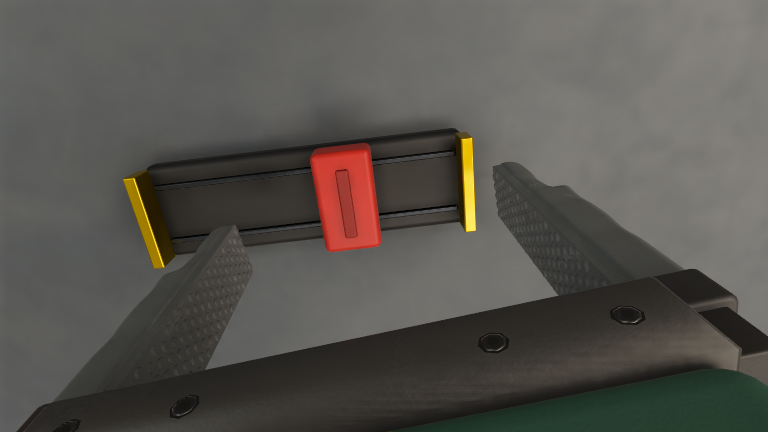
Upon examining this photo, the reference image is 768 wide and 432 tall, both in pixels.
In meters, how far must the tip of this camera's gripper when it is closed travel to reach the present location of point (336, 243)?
0.032

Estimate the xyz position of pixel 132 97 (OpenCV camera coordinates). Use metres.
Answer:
(-0.124, -0.058, 0.211)

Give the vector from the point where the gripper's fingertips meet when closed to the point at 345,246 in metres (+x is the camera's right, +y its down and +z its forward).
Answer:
(-0.012, 0.013, 0.026)

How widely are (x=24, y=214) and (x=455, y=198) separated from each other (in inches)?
9.08

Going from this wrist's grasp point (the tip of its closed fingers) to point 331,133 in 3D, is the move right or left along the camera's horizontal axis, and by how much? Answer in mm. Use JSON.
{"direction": "left", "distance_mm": 20}

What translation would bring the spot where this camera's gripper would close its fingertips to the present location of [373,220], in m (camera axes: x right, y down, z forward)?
(0.002, 0.000, 0.021)

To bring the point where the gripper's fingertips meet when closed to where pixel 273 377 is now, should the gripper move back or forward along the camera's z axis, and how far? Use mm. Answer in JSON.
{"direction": "back", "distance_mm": 115}

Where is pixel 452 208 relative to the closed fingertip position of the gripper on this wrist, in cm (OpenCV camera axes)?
(4.2, -0.6, 3.6)

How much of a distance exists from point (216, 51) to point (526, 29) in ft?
0.487

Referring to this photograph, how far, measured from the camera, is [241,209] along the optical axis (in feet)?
0.727

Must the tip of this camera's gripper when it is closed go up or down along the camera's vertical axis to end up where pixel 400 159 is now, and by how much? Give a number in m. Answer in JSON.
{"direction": "up", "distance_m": 0.030}

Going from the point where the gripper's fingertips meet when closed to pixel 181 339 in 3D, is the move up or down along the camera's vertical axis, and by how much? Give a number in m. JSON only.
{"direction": "down", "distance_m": 0.034}

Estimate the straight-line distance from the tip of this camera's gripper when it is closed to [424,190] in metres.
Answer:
0.047

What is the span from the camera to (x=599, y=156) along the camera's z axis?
230 millimetres

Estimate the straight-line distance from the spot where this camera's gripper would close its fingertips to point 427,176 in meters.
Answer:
0.049

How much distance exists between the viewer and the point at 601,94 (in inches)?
8.60

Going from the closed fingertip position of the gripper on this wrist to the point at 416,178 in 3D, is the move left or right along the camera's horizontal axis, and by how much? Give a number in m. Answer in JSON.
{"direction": "right", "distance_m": 0.023}

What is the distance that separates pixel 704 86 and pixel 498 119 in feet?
0.345

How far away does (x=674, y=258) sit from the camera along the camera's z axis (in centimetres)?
25.4

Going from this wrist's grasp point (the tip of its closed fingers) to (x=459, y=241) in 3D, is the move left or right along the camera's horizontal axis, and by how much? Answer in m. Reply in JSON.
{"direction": "right", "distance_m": 0.050}
